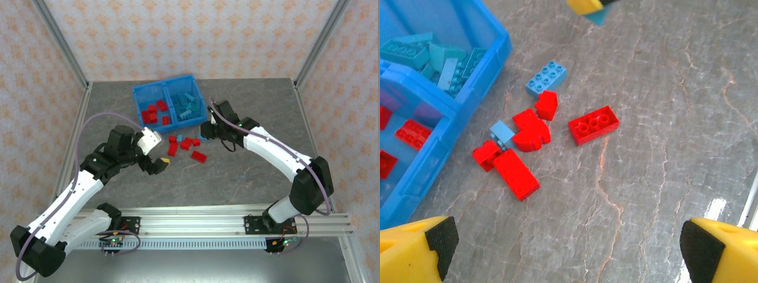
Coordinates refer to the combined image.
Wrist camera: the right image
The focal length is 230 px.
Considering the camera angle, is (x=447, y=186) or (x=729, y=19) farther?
(x=729, y=19)

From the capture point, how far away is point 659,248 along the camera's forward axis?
269 mm

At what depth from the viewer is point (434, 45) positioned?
36.8cm

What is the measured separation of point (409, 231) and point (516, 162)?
225mm

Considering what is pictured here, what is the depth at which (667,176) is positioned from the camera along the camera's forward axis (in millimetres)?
306

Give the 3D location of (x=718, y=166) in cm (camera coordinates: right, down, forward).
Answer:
(20.6, 3.2, 31.1)

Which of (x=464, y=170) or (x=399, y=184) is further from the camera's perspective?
(x=464, y=170)

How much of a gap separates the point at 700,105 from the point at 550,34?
0.287m

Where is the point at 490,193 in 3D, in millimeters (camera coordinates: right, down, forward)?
(-100, 67, 304)

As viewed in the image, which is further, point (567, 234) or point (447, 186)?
point (447, 186)

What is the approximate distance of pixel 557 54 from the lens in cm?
40.9

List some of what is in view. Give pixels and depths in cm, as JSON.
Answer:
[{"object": "red brick", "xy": [594, 124], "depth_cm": 32.4}, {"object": "light blue plate", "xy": [546, 78], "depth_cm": 35.6}]

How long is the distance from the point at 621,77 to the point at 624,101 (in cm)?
4.7

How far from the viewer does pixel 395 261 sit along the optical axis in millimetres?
61

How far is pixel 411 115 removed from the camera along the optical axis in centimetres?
33.1

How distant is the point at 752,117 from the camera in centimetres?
34.1

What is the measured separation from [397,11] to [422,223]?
448 millimetres

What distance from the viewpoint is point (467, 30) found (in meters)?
0.366
